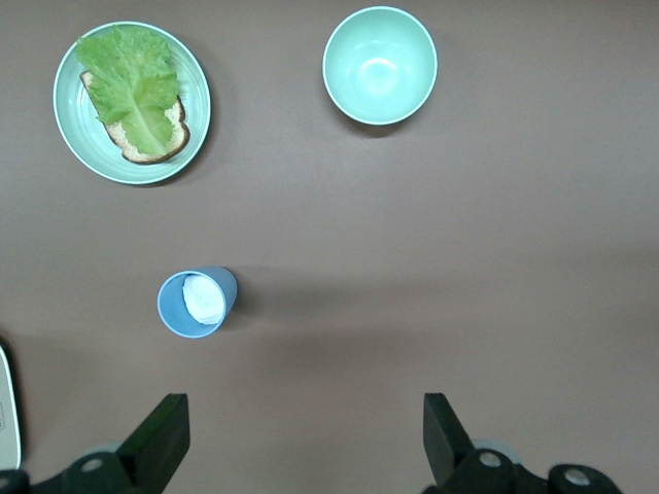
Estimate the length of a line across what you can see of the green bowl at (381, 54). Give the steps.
True span ≈ 13.5 cm
Opposite edges: (322, 65), (437, 65)
Apparent span = 437 - 322 = 115 px
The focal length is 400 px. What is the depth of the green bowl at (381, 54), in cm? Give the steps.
Depth = focal length × true span / apparent span = 400 × 13.5 / 115 = 47.0 cm
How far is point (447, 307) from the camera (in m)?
0.556
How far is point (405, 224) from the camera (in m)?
0.540
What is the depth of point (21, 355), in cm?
56.7
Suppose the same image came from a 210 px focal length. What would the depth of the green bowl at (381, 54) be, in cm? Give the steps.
Depth = focal length × true span / apparent span = 210 × 13.5 / 115 = 24.7 cm
